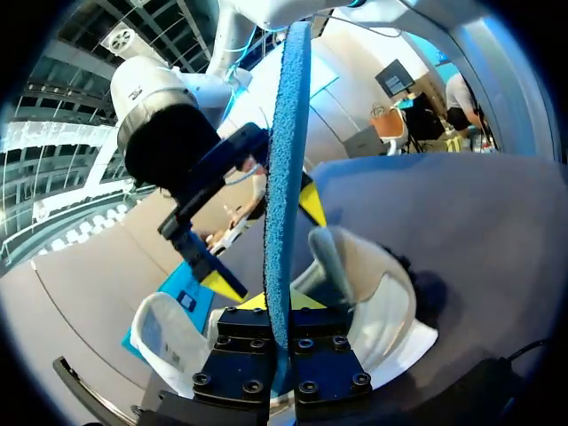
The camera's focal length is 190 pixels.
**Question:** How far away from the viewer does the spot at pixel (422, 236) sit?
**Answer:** 17.3 centimeters

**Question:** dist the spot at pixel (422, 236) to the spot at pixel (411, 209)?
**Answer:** 6.0 centimeters

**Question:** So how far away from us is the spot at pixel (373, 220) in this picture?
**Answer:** 27.3 centimeters

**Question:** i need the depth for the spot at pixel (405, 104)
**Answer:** 155.3 centimeters

